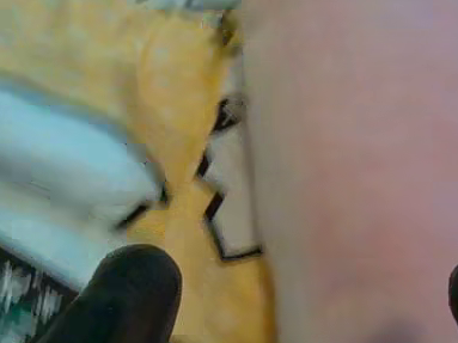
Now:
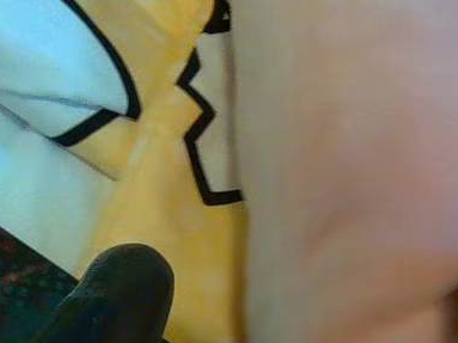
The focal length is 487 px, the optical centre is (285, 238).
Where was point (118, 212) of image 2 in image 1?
hidden
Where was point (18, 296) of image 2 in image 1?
out of view
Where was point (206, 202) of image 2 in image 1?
[222, 263]
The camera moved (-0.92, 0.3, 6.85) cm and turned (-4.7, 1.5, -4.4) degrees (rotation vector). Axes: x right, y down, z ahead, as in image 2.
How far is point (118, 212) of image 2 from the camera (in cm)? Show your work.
Match in image 1: hidden, so can't triangulate
Estimated depth ≈ 18.3 cm
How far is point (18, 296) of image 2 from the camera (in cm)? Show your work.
Match in image 1: out of view, so can't triangulate
Estimated depth ≈ 15.1 cm
